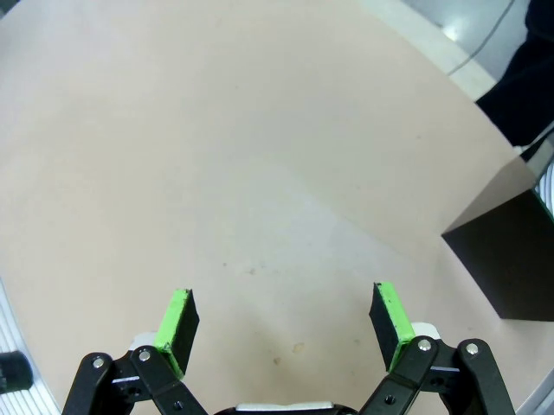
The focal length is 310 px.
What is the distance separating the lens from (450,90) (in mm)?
301

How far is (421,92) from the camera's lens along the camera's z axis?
30.3cm

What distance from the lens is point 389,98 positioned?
0.999 feet

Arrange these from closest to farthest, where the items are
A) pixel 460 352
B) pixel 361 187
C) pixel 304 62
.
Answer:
pixel 460 352 < pixel 361 187 < pixel 304 62

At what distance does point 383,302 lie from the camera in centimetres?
11.3

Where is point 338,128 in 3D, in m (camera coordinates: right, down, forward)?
(0.061, -0.085, 0.301)

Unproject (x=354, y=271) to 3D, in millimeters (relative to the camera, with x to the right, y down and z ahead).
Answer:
(68, 50, 269)

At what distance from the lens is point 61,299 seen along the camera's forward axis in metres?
0.287

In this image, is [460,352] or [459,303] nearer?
[460,352]

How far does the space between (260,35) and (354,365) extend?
0.372 meters

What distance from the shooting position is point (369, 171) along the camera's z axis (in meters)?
0.288

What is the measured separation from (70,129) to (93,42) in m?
0.158

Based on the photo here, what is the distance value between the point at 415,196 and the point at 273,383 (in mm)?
216

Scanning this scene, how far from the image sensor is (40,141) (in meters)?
0.340

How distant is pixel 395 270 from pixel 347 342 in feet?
0.253

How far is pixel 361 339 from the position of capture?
10.02 inches

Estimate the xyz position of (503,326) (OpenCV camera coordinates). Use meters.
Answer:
(0.224, 0.111, 0.240)

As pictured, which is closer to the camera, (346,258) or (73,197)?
(346,258)

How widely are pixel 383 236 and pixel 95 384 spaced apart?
0.253m

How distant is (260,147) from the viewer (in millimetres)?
303

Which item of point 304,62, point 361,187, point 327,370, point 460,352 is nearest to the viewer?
point 460,352

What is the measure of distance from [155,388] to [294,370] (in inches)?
8.21

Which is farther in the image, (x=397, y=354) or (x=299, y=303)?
(x=299, y=303)
